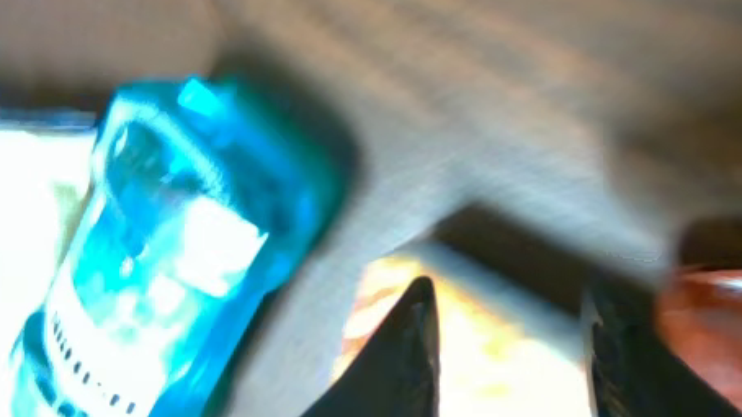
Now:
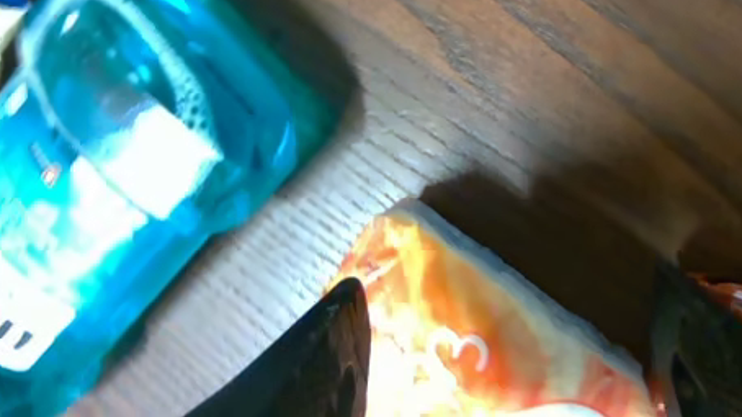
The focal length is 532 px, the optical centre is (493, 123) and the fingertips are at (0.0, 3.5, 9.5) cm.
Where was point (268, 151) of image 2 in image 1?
[291, 215]
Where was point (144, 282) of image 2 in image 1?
[217, 344]
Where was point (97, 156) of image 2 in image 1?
[159, 245]
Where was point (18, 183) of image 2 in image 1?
[106, 278]
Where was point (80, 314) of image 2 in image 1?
[171, 380]
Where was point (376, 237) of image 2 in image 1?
[373, 280]
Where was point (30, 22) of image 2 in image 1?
[96, 147]
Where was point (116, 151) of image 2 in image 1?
[175, 238]
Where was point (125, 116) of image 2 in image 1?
[177, 208]
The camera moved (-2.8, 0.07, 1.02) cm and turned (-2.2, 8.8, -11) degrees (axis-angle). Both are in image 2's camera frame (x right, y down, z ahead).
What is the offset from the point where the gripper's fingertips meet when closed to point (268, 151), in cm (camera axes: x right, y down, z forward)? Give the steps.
Match in image 1: (291, 215)
Lens distortion: small
Without the rotation = (291, 215) rotated by (2.2, -8.8, 11) degrees = (179, 149)
Shift in x = 179 - 268 = -89 px
Pixels from centre = 179 - 493 = -314 px
Depth = (focal length * move right - pixels from centre * move ahead) / shift = (532 * (-2.8) - (-314) * 1.02) / (-89) = (-1489.6 - (-320.28)) / (-89) = -1169.32 / (-89) = 13.1 cm
Right of the camera = (x - centre x) * depth / focal length = (268 - 493) * 13.1 / 532 = -5.5 cm
Down from the camera = (y - centre y) * depth / focal length = (151 - 123) * 13.1 / 532 = 0.7 cm
Offset = (right, down, depth) - fingertips = (-5.5, 0.7, 13.1) - (0.0, 3.5, 9.5) = (-5.5, -2.8, 3.6) cm
Between the fingers? no
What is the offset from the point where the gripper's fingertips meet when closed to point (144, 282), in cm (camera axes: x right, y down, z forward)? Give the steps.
Match in image 1: (217, 344)
Lens distortion: small
Without the rotation = (217, 344) rotated by (2.2, -8.8, 11) degrees = (68, 273)
Shift in x = 68 - 144 = -76 px
Pixels from centre = 68 - 493 = -425 px
Depth = (focal length * move right - pixels from centre * move ahead) / shift = (532 * (-2.8) - (-425) * 1.02) / (-76) = (-1489.6 - (-433.5)) / (-76) = -1056.1 / (-76) = 13.9 cm
Right of the camera = (x - centre x) * depth / focal length = (144 - 493) * 13.9 / 532 = -9.1 cm
Down from the camera = (y - centre y) * depth / focal length = (282 - 123) * 13.9 / 532 = 4.2 cm
Offset = (right, down, depth) - fingertips = (-9.1, 4.2, 13.9) - (0.0, 3.5, 9.5) = (-9.1, 0.7, 4.4) cm
Between the fingers? no
